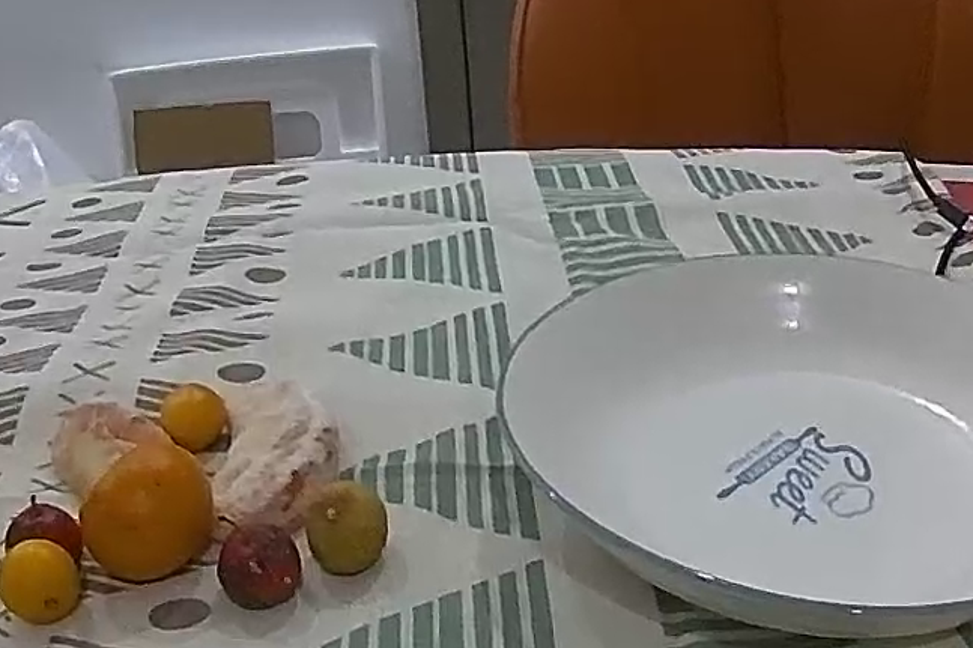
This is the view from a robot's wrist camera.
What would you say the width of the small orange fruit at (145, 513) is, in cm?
4.3

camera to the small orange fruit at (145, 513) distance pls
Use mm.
334

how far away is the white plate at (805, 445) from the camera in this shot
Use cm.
35.6

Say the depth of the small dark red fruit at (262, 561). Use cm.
32.5

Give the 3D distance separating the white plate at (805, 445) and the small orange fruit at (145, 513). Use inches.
8.6

